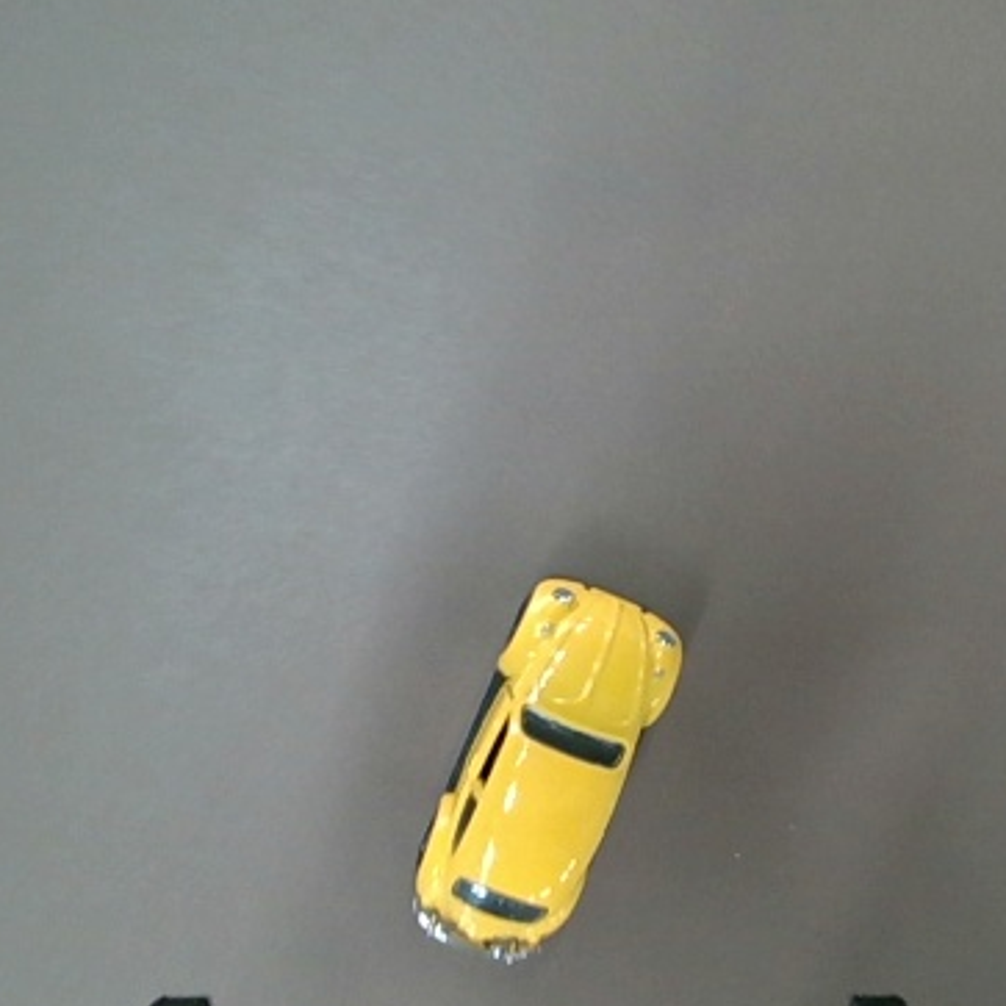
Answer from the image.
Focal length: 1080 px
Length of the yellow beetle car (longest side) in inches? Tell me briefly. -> In real life, the yellow beetle car is about 4.3 inches long.
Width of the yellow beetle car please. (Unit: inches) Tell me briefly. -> The yellow beetle car is roughly 1.8 inches across.
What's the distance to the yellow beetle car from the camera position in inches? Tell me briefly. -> From where the picture was taken, the yellow beetle car is about 11.2 inches away.
